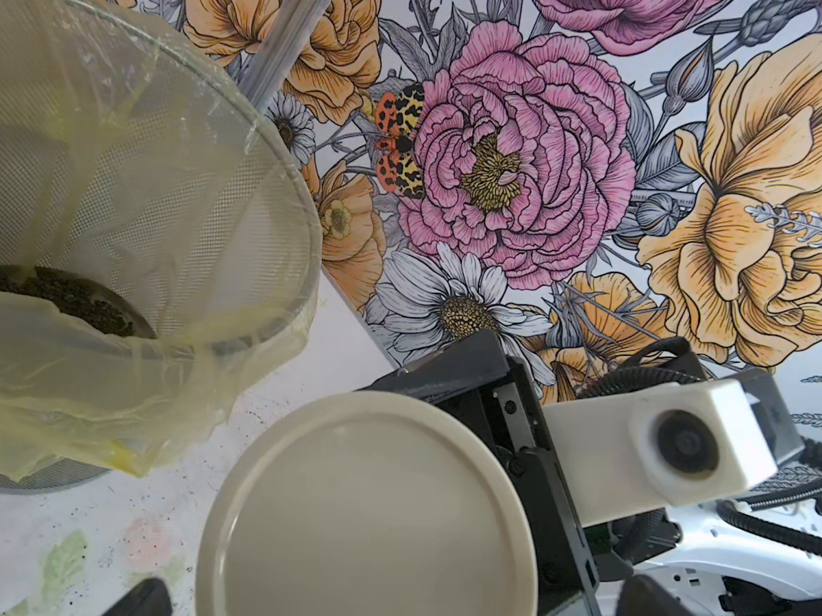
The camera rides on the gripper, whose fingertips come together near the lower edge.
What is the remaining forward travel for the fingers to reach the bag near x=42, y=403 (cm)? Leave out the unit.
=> 10.6
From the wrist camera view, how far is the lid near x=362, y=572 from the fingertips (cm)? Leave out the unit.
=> 1.6
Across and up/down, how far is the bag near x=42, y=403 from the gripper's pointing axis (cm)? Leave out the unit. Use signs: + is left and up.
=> 15.6, -2.4
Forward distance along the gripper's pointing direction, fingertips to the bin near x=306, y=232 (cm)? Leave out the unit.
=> 29.6
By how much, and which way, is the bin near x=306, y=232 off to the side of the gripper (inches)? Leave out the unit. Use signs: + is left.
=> 2.9
